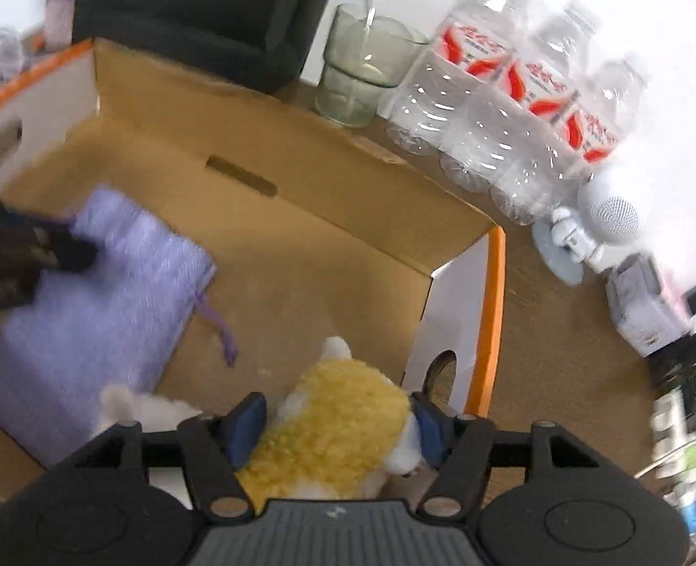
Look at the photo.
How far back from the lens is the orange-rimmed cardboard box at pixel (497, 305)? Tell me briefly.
The camera is 161 mm from the orange-rimmed cardboard box at pixel (497, 305).
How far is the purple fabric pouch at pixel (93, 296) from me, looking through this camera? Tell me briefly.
The purple fabric pouch at pixel (93, 296) sits about 151 mm away.
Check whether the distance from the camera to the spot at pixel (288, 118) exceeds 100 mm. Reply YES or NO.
YES
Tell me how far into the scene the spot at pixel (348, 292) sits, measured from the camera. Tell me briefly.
It's 222 mm away.
